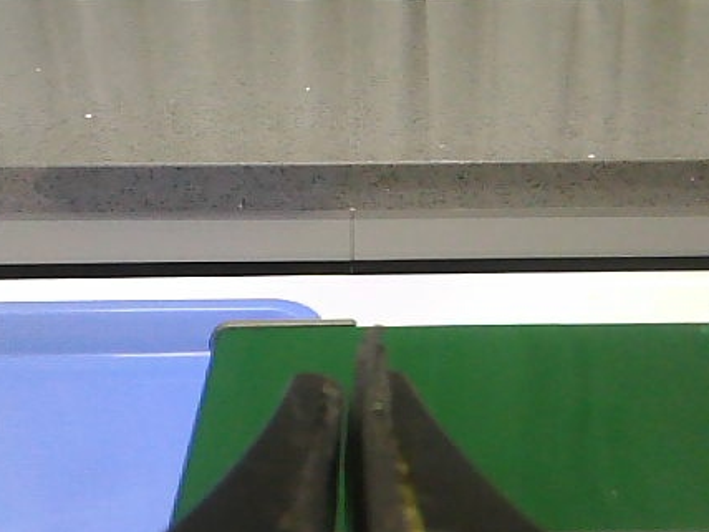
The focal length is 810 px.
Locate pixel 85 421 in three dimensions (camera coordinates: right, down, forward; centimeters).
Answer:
(-15.9, 9.2, 48.5)

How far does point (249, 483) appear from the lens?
8.4cm

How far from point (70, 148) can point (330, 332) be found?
29.7 centimetres

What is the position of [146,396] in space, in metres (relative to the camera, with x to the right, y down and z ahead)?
(-0.128, 0.080, 0.504)

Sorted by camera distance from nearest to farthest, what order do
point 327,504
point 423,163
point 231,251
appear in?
point 327,504, point 423,163, point 231,251

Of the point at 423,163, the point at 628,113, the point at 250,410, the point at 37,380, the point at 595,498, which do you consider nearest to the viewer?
the point at 595,498

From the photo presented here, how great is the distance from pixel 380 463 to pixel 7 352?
1.680 ft

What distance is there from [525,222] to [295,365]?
264 mm

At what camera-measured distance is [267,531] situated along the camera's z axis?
74mm

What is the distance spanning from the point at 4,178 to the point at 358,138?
0.27 m

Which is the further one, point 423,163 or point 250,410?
point 423,163

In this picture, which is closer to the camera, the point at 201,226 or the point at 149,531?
the point at 149,531

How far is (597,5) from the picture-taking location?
1.07 meters

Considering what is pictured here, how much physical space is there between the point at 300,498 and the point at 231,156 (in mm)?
542

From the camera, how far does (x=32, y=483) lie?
44.1cm

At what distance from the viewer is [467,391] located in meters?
0.40

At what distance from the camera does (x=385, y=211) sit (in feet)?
2.01

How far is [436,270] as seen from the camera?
641mm

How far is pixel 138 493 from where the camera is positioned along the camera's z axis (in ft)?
1.42

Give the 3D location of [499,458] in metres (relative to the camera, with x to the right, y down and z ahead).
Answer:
(0.063, 0.084, 0.360)

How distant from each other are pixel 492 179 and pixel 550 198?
46 mm

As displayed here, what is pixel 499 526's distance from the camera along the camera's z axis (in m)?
0.07
